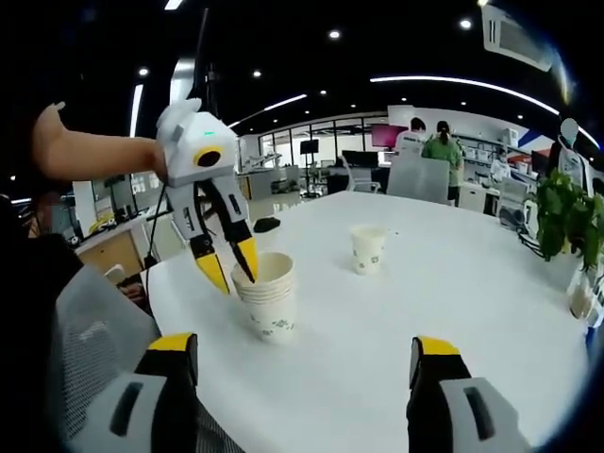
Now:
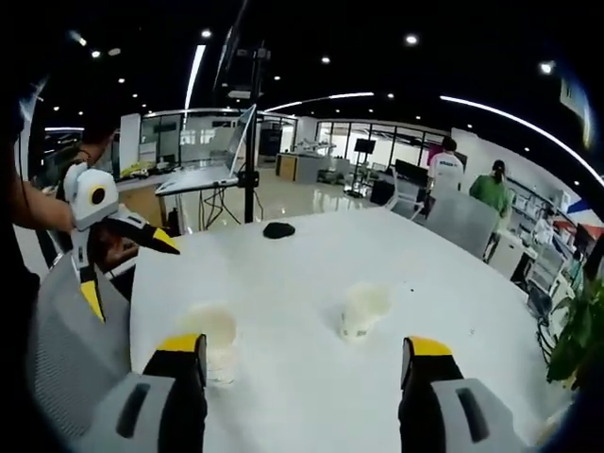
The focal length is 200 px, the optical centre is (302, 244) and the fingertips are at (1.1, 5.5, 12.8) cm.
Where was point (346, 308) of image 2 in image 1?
[355, 243]
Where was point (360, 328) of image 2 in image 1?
[372, 255]
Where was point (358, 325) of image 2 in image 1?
[369, 253]
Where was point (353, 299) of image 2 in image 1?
[357, 234]
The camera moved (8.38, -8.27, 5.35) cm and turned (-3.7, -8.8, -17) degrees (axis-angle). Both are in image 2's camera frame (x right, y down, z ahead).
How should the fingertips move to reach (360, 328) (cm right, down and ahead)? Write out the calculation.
In image 1: (372, 255)
Lens distortion: too large to triangulate
Estimated depth ~ 27.2 cm
Right of the camera ~ 8.6 cm
Down from the camera ~ 12.7 cm
Offset = (right, down, depth) - fingertips = (8.6, 12.7, 27.2) - (1.1, 5.5, 12.8) = (7.5, 7.2, 14.4) cm
If I closed now, would that point be between the fingertips? no
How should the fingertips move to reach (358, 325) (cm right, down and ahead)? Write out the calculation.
In image 1: (369, 253)
Lens distortion: too large to triangulate
Estimated depth ~ 26.6 cm
Right of the camera ~ 8.1 cm
Down from the camera ~ 11.7 cm
Offset = (right, down, depth) - fingertips = (8.1, 11.7, 26.6) - (1.1, 5.5, 12.8) = (7.0, 6.2, 13.8) cm
If I closed now, would that point be between the fingertips? no
